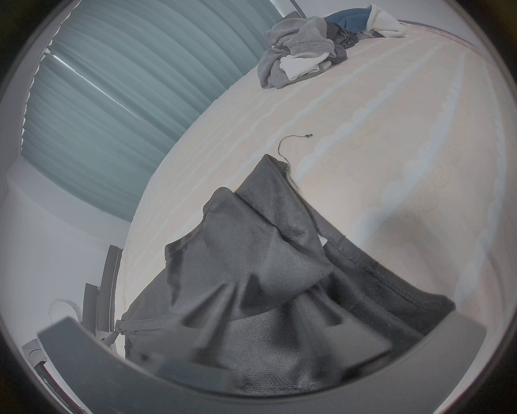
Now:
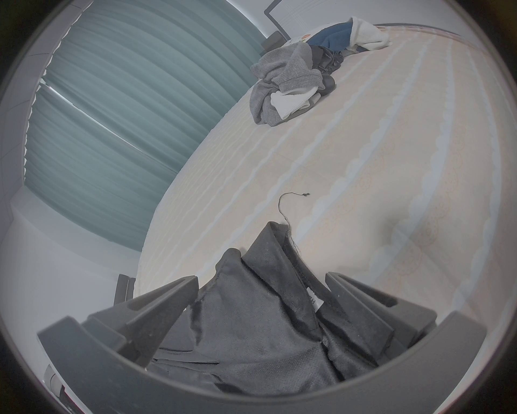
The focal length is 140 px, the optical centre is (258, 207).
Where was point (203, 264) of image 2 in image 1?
[190, 217]
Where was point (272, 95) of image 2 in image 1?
[282, 59]
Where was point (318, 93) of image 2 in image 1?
[329, 61]
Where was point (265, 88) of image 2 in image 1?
[276, 53]
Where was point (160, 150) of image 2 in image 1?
[159, 119]
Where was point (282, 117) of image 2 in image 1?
[289, 78]
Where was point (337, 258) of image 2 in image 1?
[342, 193]
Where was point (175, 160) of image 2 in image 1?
[174, 131]
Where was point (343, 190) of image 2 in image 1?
[349, 131]
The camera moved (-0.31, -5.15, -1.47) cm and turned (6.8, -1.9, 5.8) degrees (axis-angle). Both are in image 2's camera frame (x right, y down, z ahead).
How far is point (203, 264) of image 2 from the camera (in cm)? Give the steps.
In image 1: (190, 217)
Lens distortion: too large to triangulate
Depth by eye ≈ 23.7 cm
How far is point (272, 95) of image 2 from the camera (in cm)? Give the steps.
In image 1: (282, 59)
Lens distortion: too large to triangulate
Depth by eye ≈ 27.5 cm
